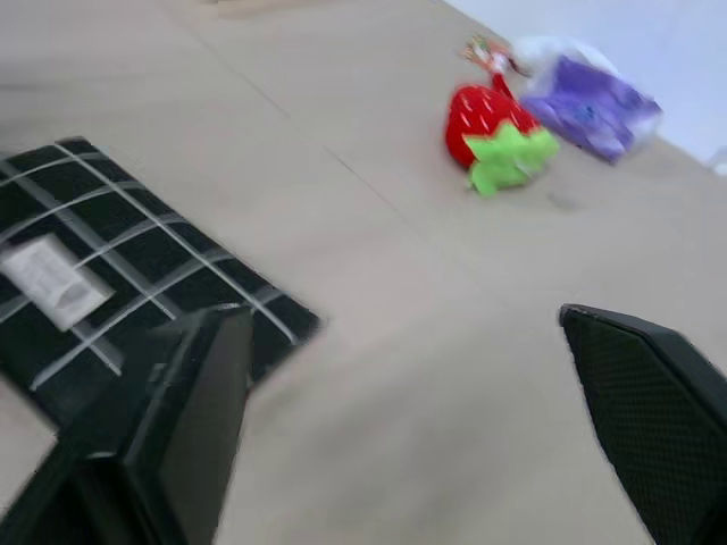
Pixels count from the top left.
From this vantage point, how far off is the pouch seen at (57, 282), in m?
I'd estimate 0.227 meters.
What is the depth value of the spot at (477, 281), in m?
Estimated at 0.306 meters.
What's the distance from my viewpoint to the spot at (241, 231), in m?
I'd estimate 0.290 meters.
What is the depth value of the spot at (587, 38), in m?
0.511 meters.
